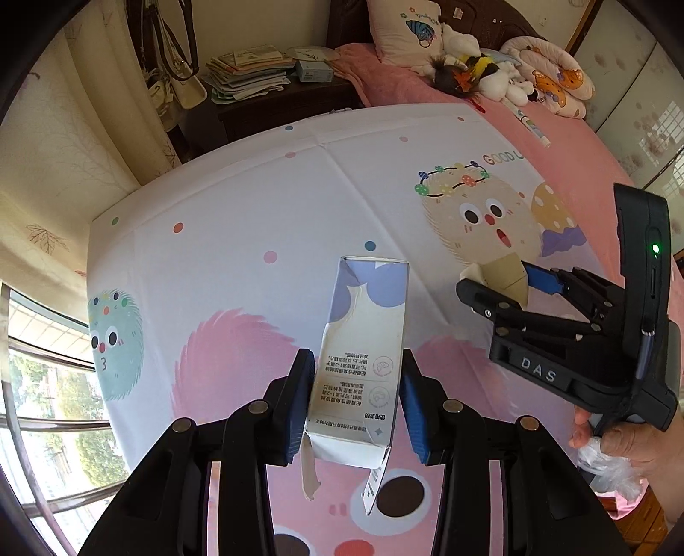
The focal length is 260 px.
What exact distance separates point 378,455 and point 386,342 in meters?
0.047

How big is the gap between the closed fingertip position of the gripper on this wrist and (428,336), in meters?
0.102

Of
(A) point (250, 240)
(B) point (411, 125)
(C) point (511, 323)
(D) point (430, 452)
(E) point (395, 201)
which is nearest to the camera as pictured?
(D) point (430, 452)

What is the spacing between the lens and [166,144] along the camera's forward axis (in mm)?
369

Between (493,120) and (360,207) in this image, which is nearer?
(360,207)

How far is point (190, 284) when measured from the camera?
8.05 inches

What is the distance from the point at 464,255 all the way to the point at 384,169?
0.130 meters

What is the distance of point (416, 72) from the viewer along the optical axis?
626 mm

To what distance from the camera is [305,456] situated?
0.099 metres

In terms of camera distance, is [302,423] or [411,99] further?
[411,99]

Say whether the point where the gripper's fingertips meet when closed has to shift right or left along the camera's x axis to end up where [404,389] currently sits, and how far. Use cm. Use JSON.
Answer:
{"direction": "right", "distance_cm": 2.1}

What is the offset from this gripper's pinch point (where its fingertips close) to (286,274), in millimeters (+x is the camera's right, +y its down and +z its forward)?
(-55, -50, 86)

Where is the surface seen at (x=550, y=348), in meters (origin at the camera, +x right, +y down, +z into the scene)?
(0.090, 0.025, 0.092)

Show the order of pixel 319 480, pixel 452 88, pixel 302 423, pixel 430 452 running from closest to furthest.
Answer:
pixel 430 452 < pixel 302 423 < pixel 319 480 < pixel 452 88

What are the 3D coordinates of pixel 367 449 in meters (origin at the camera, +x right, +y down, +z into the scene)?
(0.006, 0.061, 0.089)

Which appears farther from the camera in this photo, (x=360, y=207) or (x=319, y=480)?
(x=360, y=207)

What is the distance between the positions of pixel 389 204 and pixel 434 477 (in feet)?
0.843

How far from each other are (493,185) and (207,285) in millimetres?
350

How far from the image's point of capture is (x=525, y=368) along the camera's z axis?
102 mm

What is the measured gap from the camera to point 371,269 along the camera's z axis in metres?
0.124

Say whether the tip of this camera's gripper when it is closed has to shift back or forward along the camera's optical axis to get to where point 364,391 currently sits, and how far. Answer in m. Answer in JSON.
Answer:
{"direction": "back", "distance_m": 0.033}

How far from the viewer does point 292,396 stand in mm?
82

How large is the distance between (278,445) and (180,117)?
0.829 metres

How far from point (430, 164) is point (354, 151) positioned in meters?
0.093

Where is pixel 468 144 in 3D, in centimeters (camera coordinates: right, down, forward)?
(17.1, -22.0, 31.5)

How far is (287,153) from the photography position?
0.268 meters

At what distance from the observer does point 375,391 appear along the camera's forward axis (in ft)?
0.319
